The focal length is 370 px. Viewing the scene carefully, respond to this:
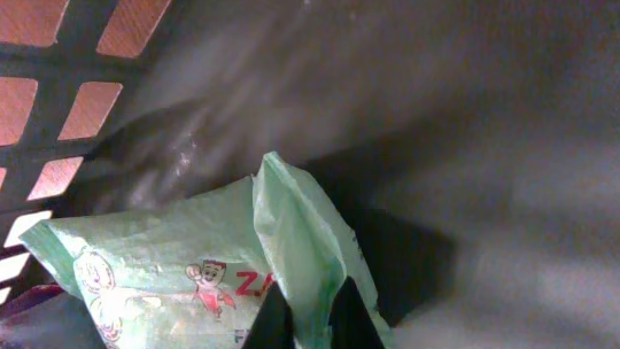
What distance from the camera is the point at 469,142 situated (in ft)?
0.300

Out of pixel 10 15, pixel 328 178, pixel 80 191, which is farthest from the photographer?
pixel 80 191

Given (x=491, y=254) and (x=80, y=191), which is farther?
(x=80, y=191)

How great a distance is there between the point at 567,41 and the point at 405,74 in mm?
35

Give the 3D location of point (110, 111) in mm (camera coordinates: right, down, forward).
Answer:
(-69, -22, 130)

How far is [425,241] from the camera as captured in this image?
0.103 m

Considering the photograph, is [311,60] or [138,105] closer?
[311,60]

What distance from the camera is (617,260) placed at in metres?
0.082

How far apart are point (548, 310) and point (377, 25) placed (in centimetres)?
8.4

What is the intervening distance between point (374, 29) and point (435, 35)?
1.6 centimetres

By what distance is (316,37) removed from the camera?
103 millimetres

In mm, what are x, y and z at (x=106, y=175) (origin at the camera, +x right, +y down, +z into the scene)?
(-84, 0, 154)

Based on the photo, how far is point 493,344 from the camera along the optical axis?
100 mm

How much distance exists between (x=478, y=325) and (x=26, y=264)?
19.6 centimetres

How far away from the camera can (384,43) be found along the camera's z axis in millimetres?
95

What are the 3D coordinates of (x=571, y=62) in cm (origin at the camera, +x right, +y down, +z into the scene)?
(5.6, -2.4, 7.8)

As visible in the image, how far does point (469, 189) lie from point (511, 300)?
0.102 ft

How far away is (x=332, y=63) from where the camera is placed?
0.338 feet

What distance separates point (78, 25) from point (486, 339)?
136 millimetres

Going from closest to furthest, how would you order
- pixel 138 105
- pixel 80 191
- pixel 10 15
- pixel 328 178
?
pixel 10 15 → pixel 328 178 → pixel 138 105 → pixel 80 191

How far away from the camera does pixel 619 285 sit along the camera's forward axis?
8.3 cm

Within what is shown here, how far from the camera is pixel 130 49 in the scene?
113mm

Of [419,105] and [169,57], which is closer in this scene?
[419,105]
